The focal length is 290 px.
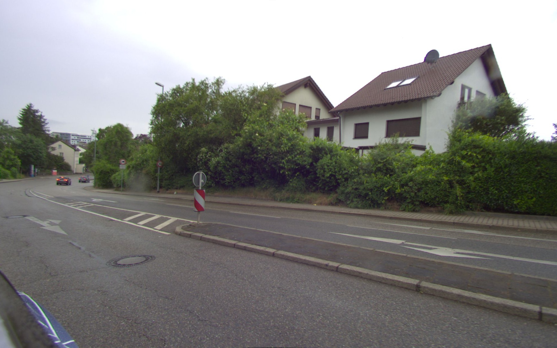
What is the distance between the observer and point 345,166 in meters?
14.5

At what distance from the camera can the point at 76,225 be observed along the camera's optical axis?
9.36 meters

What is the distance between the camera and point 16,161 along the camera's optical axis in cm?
6999

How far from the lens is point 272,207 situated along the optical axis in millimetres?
15779

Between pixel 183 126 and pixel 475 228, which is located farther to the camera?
pixel 183 126

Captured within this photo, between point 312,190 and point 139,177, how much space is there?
21.1 meters

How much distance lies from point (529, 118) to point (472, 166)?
5.51 meters

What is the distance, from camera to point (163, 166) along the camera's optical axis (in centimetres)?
2829

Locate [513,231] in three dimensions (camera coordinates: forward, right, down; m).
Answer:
(9.05, 7.47, 1.77)

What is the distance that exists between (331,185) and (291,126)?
5.59 meters

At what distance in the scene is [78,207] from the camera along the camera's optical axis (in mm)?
15346

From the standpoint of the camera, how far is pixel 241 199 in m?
20.2

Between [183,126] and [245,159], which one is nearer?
[245,159]

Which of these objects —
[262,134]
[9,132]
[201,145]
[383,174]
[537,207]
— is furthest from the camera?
[9,132]

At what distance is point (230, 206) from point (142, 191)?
59.1 feet

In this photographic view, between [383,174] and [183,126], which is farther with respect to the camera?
[183,126]

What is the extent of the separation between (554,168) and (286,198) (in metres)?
11.9

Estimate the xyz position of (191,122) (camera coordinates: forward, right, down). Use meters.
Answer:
(27.58, -7.83, -4.66)

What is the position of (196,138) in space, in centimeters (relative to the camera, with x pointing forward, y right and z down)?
(2325, -626, -273)

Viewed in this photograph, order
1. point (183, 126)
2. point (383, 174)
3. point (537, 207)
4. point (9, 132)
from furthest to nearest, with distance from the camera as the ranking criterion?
point (9, 132) > point (183, 126) > point (383, 174) > point (537, 207)

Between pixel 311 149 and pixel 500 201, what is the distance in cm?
901

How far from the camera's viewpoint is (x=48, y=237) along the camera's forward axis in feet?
24.1

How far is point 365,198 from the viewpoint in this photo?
14338mm
